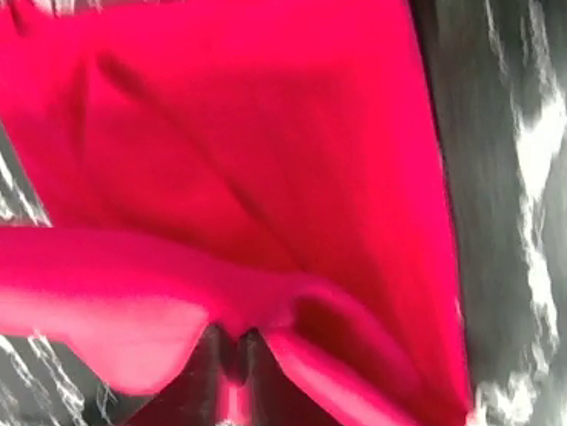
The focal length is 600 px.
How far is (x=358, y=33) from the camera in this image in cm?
22.4

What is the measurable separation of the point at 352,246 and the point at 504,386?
9.6 centimetres

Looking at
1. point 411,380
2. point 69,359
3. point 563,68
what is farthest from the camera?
point 69,359

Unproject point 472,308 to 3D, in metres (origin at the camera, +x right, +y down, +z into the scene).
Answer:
(0.081, 0.041, 0.264)

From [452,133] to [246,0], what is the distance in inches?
3.63

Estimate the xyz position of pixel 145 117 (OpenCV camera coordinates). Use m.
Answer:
(-0.065, -0.045, 0.283)

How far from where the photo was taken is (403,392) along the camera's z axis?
0.897 feet

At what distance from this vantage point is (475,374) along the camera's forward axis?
0.918ft

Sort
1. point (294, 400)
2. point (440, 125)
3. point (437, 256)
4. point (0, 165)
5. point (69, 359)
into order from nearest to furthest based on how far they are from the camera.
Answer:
point (294, 400), point (440, 125), point (437, 256), point (0, 165), point (69, 359)

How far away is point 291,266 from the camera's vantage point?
11.06 inches

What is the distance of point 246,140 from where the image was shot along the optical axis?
0.267 metres

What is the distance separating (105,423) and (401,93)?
372 mm

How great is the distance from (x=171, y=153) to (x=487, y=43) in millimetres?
146

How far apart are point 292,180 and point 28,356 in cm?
32.4

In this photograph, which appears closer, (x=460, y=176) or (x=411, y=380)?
(x=460, y=176)

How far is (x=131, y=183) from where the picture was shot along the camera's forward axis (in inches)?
11.87

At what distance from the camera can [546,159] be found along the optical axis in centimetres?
22.1

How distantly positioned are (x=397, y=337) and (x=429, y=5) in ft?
0.459

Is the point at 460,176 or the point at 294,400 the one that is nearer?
the point at 294,400

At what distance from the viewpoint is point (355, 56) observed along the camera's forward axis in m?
0.229

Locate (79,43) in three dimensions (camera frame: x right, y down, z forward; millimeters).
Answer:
(-96, -79, 282)

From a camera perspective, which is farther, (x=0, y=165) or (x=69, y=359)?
(x=69, y=359)

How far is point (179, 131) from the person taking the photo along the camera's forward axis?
11.04 inches
